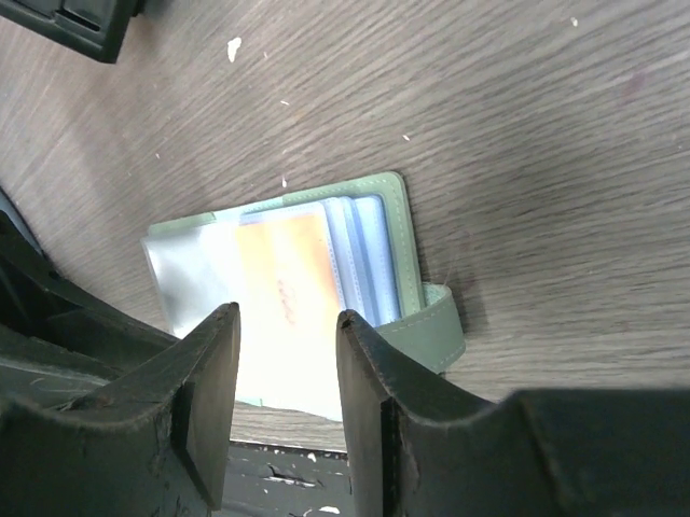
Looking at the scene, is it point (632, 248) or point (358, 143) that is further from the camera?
point (358, 143)

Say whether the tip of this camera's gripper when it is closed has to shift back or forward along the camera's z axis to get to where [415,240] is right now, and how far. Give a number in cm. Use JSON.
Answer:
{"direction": "forward", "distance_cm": 2.3}

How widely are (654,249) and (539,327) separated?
3.9cm

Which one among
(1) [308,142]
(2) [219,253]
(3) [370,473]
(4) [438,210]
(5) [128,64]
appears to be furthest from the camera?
(5) [128,64]

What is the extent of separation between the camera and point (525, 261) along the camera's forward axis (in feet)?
0.49

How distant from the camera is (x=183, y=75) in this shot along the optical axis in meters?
0.22

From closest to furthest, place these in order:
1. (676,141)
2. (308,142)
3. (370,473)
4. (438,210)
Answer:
(370,473) < (676,141) < (438,210) < (308,142)

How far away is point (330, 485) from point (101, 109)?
0.25 metres

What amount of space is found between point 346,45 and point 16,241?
0.17 meters

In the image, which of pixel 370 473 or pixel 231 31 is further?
pixel 231 31

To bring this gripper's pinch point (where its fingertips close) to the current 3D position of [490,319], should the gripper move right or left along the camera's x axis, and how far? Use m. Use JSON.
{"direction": "right", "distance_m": 0.067}

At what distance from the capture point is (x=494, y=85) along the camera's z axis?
0.470 feet

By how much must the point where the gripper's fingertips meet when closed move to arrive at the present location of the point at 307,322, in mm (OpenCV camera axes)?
(2, 7, 51)

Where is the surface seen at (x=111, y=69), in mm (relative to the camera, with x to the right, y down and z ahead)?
(-134, -109, 256)

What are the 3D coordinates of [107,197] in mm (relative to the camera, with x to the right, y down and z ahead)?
(-157, -40, 293)

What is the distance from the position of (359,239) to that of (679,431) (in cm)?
14.5

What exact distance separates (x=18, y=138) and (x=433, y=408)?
0.42m

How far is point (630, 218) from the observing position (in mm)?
132

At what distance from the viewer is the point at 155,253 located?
250 millimetres

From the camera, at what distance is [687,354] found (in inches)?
5.21

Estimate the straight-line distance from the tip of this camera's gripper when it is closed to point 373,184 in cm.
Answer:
6.0

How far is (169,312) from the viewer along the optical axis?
26.0cm

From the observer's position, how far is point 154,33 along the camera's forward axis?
0.23 m

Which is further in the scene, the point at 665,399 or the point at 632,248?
the point at 632,248

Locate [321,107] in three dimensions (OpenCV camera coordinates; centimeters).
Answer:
(-0.9, -5.8, 18.0)

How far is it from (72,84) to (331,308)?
237 mm

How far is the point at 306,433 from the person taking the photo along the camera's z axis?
0.762 feet
